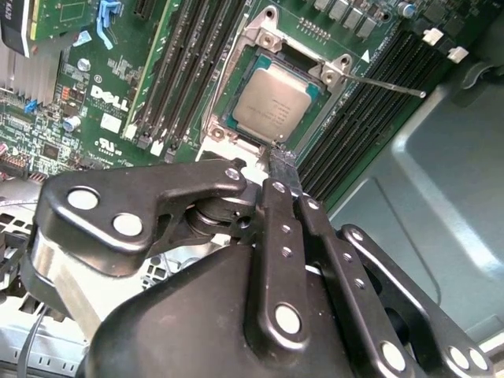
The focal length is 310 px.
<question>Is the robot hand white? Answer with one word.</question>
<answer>No</answer>
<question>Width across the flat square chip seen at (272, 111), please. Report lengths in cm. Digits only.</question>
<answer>4.3</answer>
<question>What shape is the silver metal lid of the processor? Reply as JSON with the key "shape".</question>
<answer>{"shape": "square"}</answer>
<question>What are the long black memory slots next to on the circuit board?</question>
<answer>The memory slots are on either side of the processor socket.</answer>
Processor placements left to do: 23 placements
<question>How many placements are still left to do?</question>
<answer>23 placements</answer>
